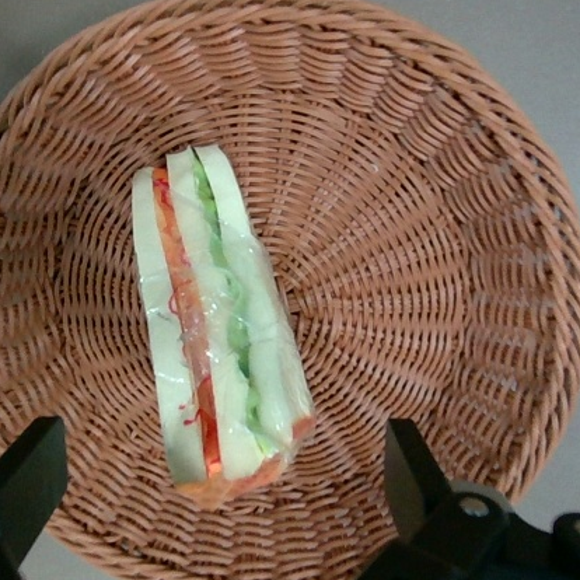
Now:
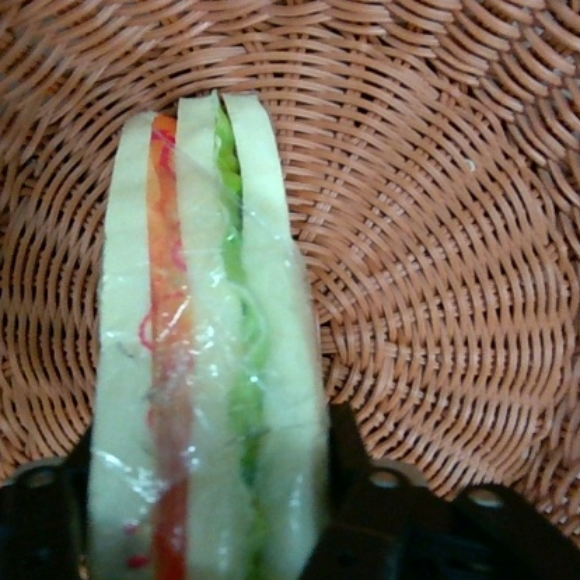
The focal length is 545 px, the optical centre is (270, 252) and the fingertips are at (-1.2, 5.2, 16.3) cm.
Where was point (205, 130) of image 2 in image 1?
[187, 174]
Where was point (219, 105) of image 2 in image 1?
[193, 155]
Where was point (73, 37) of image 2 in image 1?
[92, 122]
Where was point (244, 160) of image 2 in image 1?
[215, 189]
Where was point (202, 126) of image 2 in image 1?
[184, 172]
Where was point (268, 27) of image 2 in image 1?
[221, 92]
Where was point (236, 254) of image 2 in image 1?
[219, 250]
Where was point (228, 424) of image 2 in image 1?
[227, 344]
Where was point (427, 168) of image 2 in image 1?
[344, 175]
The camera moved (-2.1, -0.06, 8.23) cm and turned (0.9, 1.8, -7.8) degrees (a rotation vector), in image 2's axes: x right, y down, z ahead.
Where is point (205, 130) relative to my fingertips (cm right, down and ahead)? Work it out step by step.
Match in image 1: (187, 174)
Lens distortion: small
Corrected for the turn = (187, 174) rotated by (-0.9, -1.8, 7.8) degrees = (180, 171)
Shift in y = 171 − 130 = 41 px
Pixels from centre = 171 − 252 = -81 px
Depth = (focal length × move down − pixels from centre × move ahead) ÷ shift = (545 × (-0.06) − (-81) × 8.23) ÷ 41 = (-32.7 − (-666.63)) ÷ 41 = 633.93 ÷ 41 = 15.5 cm
Right of the camera = (x − centre x) × depth ÷ focal length = (205 − 270) × 15.5 ÷ 545 = -1.8 cm
Down from the camera = (y − centre y) × depth ÷ focal length = (130 − 252) × 15.5 ÷ 545 = -3.5 cm
From the fingertips = (right, down, depth) − fingertips = (-1.8, -3.5, 15.5) − (-1.2, 5.2, 16.3) = (-0.6, -8.7, -0.8) cm
Between the fingers? no
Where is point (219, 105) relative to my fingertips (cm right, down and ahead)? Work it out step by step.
Match in image 1: (193, 155)
Lens distortion: small
Corrected for the turn = (193, 155) rotated by (-0.9, -1.8, 7.8) degrees = (189, 153)
Shift in y = 153 − 105 = 48 px
Pixels from centre = 153 − 252 = -99 px
Depth = (focal length × move down − pixels from centre × move ahead) ÷ shift = (545 × (-0.06) − (-99) × 8.23) ÷ 48 = (-32.7 − (-814.77)) ÷ 48 = 782.07 ÷ 48 = 16.3 cm
Right of the camera = (x − centre x) × depth ÷ focal length = (219 − 270) × 16.3 ÷ 545 = -1.5 cm
Down from the camera = (y − centre y) × depth ÷ focal length = (105 − 252) × 16.3 ÷ 545 = -4.4 cm
From the fingertips = (right, down, depth) − fingertips = (-1.5, -4.4, 16.3) − (-1.2, 5.2, 16.3) = (-0.3, -9.6, 0.0) cm
Between the fingers? no
